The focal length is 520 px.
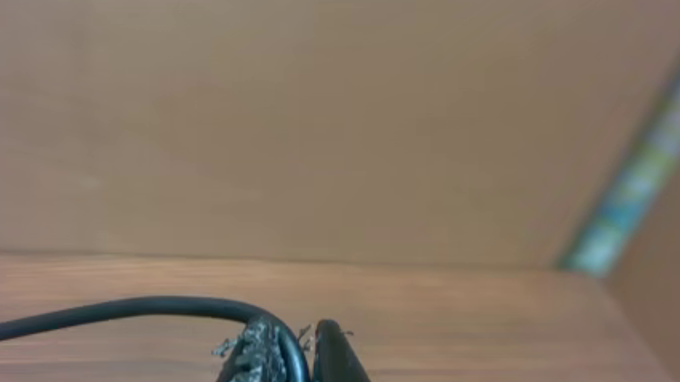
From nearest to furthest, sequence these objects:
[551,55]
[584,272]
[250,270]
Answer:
[551,55], [250,270], [584,272]

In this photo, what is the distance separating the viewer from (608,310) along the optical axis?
748 millimetres

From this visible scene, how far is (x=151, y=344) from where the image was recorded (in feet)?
1.862

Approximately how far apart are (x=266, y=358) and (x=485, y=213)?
2.304 feet

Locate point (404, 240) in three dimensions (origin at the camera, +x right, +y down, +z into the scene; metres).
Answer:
(0.089, 0.069, 0.747)

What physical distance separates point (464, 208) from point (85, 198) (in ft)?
1.619

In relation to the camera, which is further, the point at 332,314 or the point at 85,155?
the point at 332,314

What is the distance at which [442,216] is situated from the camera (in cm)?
73.3

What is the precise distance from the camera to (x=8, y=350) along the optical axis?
52.7cm

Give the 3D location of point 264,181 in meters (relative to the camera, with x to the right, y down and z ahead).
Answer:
(-0.094, -0.013, 0.640)

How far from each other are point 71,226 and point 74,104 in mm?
169

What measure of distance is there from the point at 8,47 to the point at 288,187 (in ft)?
1.124

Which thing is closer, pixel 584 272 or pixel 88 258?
pixel 88 258

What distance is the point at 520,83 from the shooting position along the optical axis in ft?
2.047

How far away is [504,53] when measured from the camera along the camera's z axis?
1.945 ft

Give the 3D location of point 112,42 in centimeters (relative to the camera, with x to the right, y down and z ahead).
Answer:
(-23.1, -15.1, 50.5)

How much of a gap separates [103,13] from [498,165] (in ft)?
1.667

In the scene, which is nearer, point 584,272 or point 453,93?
point 453,93

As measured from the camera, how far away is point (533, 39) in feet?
1.929

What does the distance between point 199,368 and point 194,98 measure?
0.290 meters

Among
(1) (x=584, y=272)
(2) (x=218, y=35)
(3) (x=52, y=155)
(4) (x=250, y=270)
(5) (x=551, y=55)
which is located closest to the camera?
(2) (x=218, y=35)

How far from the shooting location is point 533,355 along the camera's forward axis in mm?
659

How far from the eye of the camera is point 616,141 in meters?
0.711
